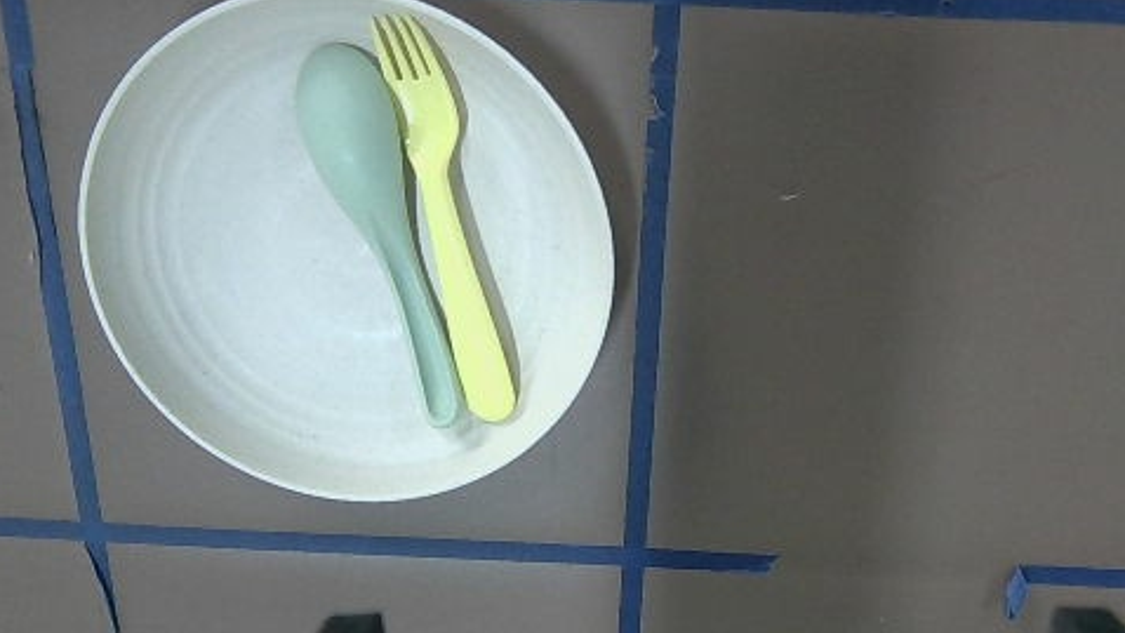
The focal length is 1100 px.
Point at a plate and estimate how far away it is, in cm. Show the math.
Pixel: (243, 300)
Edges: (151, 48), (541, 437)
Apparent size = sqrt((541 - 151)**2 + (437 - 48)**2) = 551 px
Physical size ~ 19.9 cm
Distance = focal length * physical size / apparent size = 1100 * 19.9 / 551 = 39.7 cm
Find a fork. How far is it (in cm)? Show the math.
Pixel: (415, 76)
Edges: (400, 16), (502, 419)
Apparent size = sqrt((502 - 400)**2 + (419 - 16)**2) = 416 px
Physical size ~ 15.7 cm
Distance = focal length * physical size / apparent size = 1100 * 15.7 / 416 = 41.5 cm
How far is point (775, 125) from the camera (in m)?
0.415
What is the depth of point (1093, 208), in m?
0.425
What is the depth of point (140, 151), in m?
0.405
